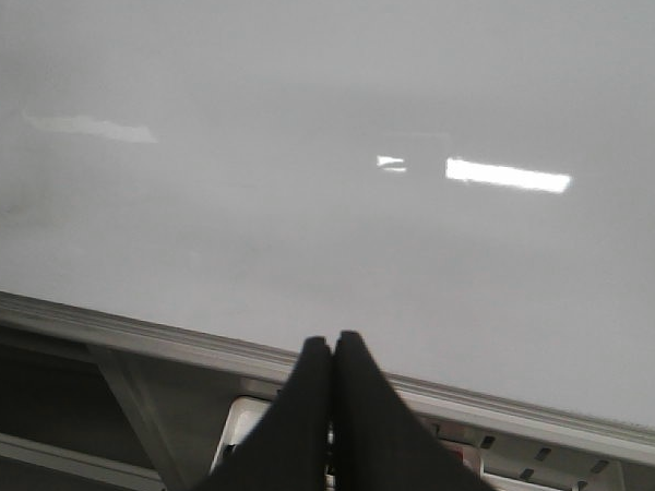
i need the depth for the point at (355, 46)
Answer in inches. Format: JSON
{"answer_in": 10.0}
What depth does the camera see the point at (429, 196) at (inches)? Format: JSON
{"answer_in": 10.5}
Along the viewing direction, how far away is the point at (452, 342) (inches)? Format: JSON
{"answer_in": 11.3}
